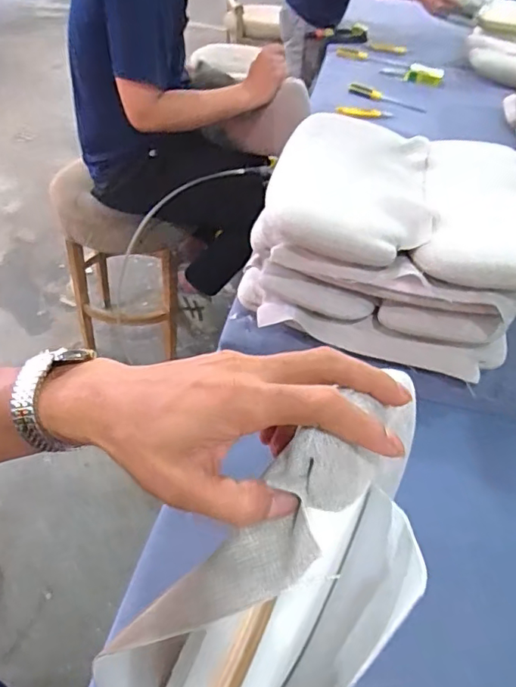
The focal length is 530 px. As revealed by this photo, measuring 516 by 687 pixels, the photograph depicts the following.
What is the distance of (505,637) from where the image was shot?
0.629 metres

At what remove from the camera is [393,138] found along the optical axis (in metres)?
1.019

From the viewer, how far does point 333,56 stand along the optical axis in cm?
219.8

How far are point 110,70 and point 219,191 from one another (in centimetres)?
37.2

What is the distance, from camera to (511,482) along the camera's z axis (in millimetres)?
804

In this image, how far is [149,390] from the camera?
26.7cm

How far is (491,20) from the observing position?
2215 millimetres

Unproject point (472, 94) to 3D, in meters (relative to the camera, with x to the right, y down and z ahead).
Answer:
(0.715, -0.818, 1.922)

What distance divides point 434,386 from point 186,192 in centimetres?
86.9

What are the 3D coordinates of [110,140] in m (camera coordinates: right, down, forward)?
(-0.390, -0.521, 1.444)

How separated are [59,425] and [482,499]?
2.250ft

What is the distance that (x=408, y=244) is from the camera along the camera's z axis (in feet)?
2.594

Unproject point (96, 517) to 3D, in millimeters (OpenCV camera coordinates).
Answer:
(-451, 490, 1424)

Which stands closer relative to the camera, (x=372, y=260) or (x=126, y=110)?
(x=372, y=260)

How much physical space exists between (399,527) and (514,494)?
0.621 m

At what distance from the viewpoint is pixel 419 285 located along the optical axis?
0.788 meters

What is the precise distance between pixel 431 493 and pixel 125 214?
1.190 m

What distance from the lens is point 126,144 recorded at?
56.73 inches

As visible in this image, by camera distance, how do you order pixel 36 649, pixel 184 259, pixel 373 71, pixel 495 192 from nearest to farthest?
pixel 495 192 → pixel 36 649 → pixel 184 259 → pixel 373 71

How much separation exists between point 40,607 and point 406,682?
3.415ft

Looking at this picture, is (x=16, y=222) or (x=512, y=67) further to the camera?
(x=16, y=222)

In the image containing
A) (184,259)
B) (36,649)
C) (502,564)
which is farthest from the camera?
(184,259)
